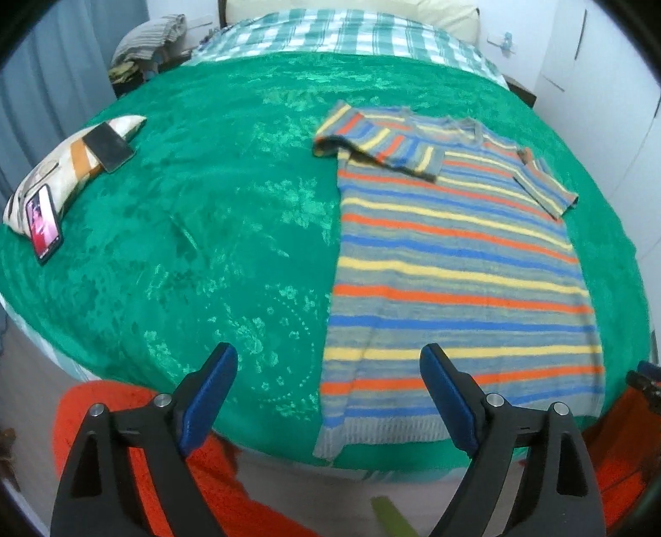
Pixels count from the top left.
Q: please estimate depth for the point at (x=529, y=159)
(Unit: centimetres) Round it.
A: Depth: 37 centimetres.
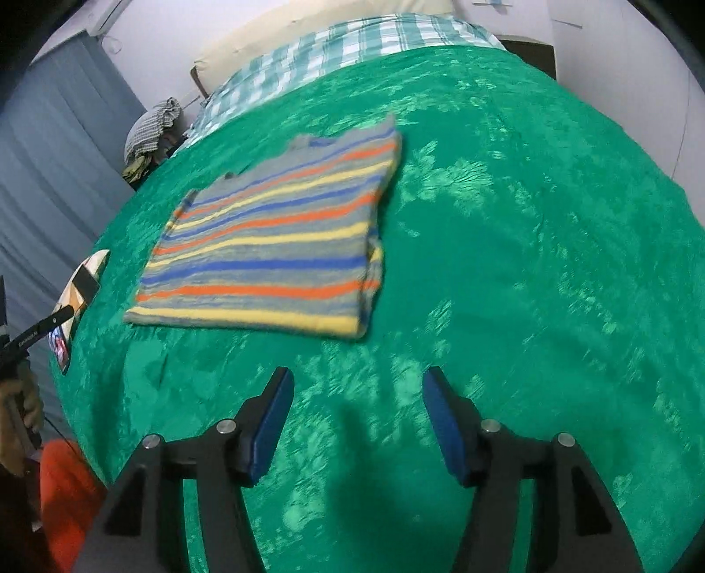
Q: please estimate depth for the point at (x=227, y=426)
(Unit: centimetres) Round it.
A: Depth: 7 centimetres.
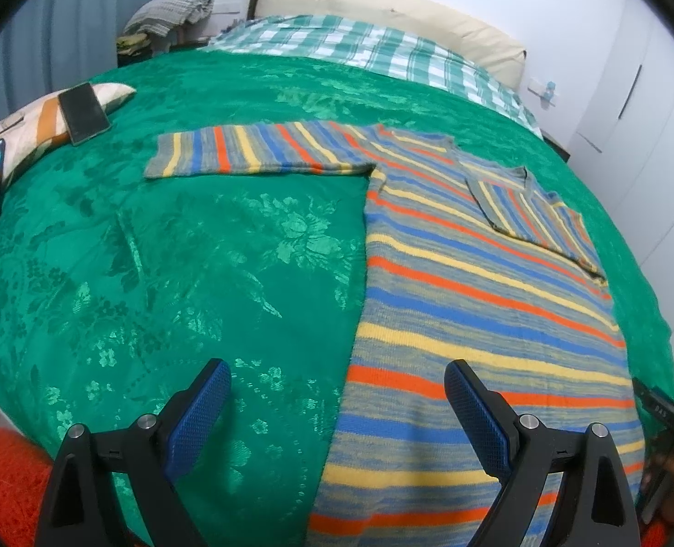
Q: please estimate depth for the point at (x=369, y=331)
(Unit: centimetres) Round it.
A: Depth: 16 centimetres.
